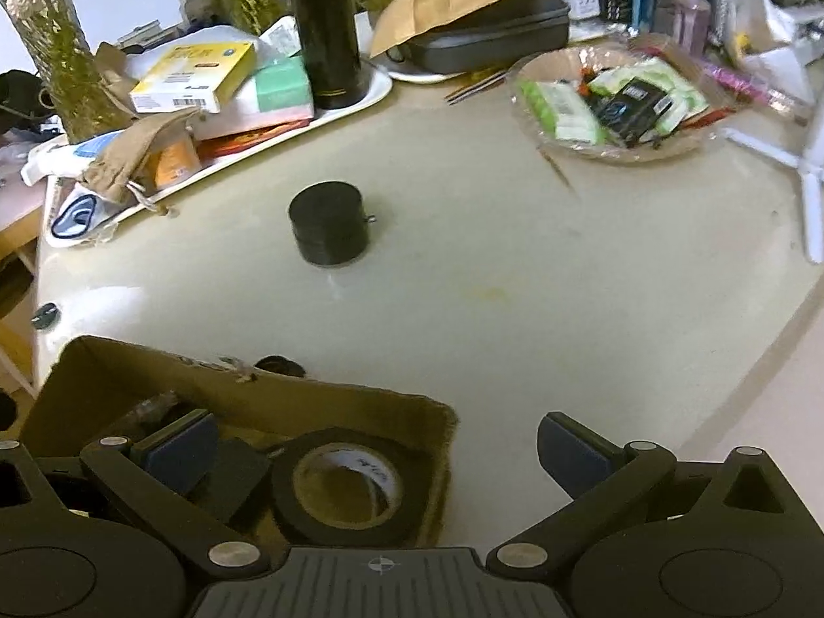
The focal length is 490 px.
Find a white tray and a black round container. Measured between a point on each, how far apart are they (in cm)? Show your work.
White tray: at (380, 82), depth ≈ 53.4 cm
Black round container: at (329, 224), depth ≈ 34.4 cm
Offset across the image ≈ 20.1 cm
Depth offset = 53.4 - 34.4 = 19.0 cm
Total distance = √(offset across the image² + depth offset²) = √(20.1² + 19.0²) = 27.7 cm
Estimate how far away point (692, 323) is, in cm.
29.7
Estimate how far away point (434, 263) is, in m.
0.364
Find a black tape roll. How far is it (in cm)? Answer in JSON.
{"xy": [398, 470], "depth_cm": 23.1}
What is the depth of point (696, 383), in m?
0.269
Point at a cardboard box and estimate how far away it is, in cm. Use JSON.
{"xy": [100, 378], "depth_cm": 27.8}
